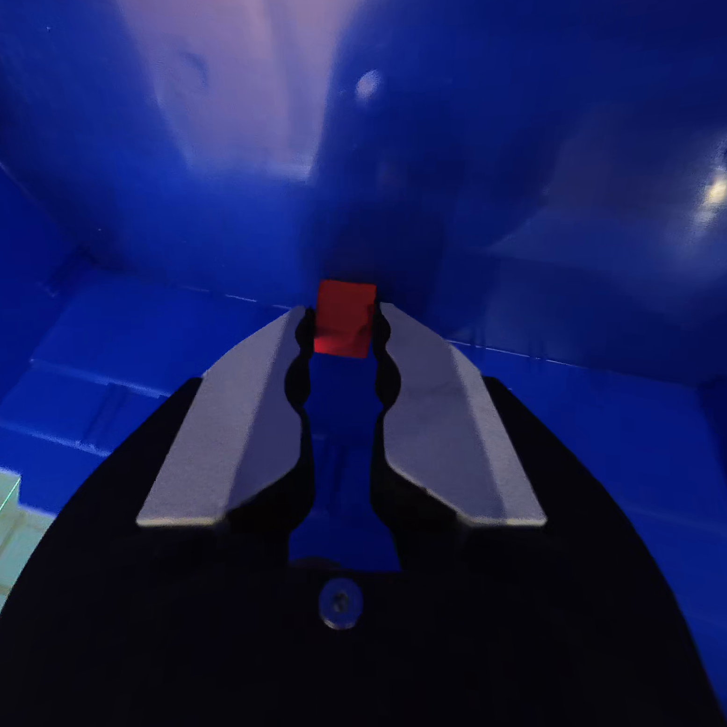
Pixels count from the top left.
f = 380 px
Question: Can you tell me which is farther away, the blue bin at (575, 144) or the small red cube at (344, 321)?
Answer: the small red cube

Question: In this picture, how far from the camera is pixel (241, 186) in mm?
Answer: 109 millimeters

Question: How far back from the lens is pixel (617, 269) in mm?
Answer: 109 millimeters

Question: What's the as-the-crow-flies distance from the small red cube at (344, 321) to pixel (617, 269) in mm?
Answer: 81 millimeters

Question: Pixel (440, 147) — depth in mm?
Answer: 87 millimeters

